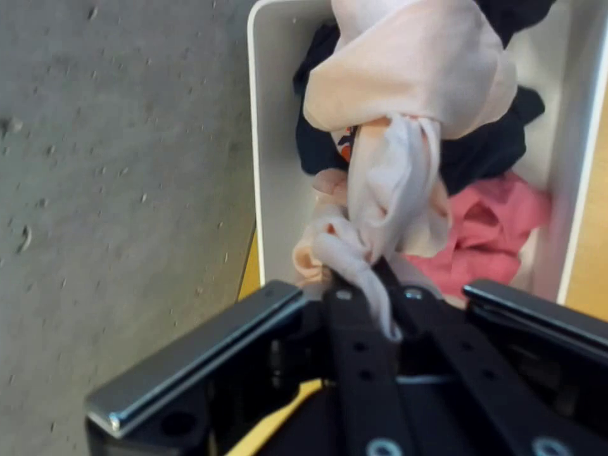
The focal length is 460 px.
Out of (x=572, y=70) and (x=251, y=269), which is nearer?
(x=572, y=70)

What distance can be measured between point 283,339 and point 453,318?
0.042 metres

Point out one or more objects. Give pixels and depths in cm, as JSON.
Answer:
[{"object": "pink cloth", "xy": [481, 234], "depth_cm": 51.2}]

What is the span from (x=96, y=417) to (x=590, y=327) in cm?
11.2

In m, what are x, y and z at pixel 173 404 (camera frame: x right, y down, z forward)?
(-0.025, 0.033, 0.086)

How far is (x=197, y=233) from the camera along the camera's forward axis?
58.2 cm

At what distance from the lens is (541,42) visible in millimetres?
497

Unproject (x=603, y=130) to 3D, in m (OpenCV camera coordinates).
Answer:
(0.313, -0.102, 0.510)

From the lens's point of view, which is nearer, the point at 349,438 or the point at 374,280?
the point at 349,438

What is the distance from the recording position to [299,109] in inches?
21.81

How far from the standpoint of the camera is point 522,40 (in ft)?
1.651

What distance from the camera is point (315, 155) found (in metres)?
0.525

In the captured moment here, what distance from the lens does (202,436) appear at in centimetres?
8.6

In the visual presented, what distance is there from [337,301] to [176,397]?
2.05 inches

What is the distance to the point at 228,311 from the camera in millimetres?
116

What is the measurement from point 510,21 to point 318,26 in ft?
0.733

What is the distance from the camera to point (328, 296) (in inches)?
5.08
